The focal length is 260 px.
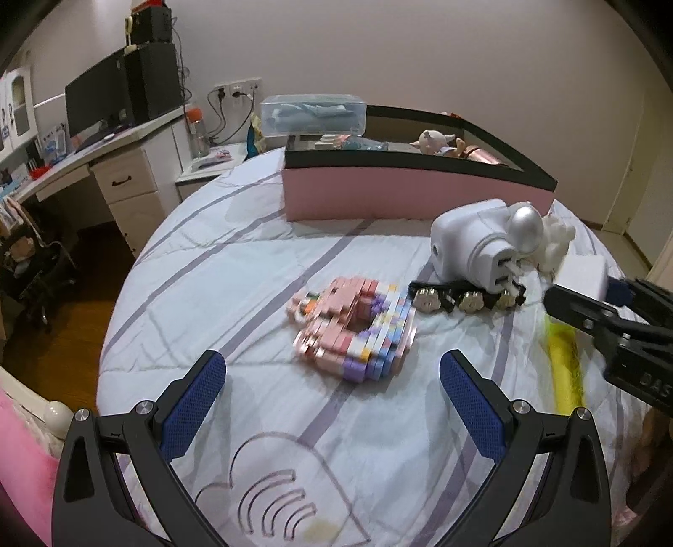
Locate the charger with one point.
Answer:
(584, 273)

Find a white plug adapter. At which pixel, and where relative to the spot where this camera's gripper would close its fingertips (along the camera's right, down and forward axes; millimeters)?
(475,244), offset (82, -53, -1)

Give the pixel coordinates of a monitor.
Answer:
(96,104)

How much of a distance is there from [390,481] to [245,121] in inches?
55.59

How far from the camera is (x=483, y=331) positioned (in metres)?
0.132

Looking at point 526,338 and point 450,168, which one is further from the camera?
point 450,168

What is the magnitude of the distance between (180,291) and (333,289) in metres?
0.101

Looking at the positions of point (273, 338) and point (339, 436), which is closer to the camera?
point (339, 436)

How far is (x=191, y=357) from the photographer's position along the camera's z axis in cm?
11.8

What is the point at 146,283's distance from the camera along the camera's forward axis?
0.501ft

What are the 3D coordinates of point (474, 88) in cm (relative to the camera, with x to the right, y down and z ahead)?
(80.6, -104.9, 99.0)

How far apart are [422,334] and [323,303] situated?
0.188ft

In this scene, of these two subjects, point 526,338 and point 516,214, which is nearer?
point 526,338

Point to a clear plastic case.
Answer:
(311,113)

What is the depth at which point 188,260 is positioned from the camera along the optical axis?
16.9 cm

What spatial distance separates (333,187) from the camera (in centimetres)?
18.8

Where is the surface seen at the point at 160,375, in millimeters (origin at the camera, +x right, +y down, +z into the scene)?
(-90, 52, 108)

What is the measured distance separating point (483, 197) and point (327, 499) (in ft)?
0.804

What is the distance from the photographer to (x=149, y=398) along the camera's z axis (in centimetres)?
9.9

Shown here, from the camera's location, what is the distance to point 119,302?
0.142m

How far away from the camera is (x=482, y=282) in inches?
5.20
